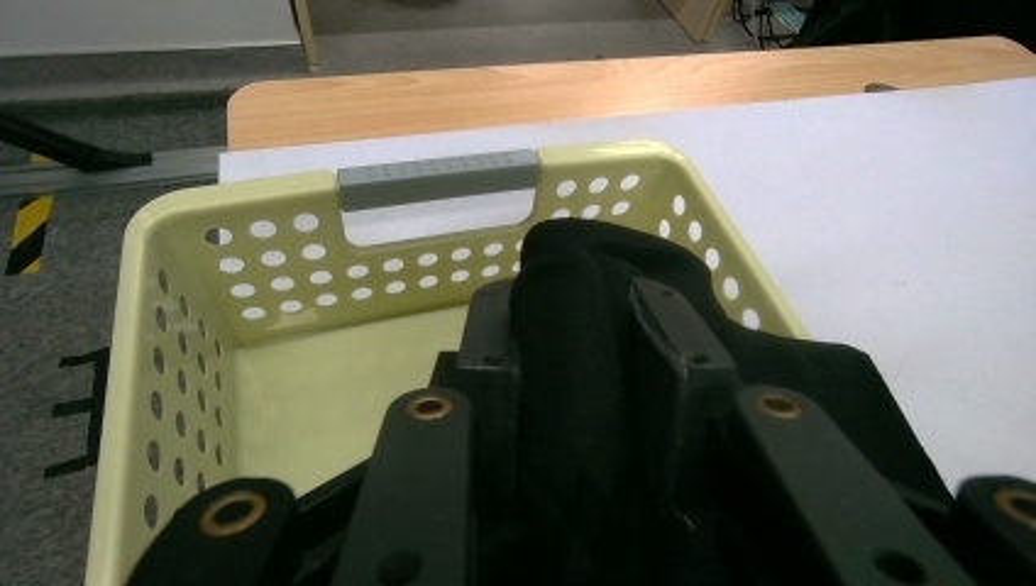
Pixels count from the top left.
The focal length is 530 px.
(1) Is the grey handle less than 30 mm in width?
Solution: Yes.
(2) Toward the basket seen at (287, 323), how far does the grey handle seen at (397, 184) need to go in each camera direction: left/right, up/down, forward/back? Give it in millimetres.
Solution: 57 mm to the left, 54 mm down, 35 mm forward.
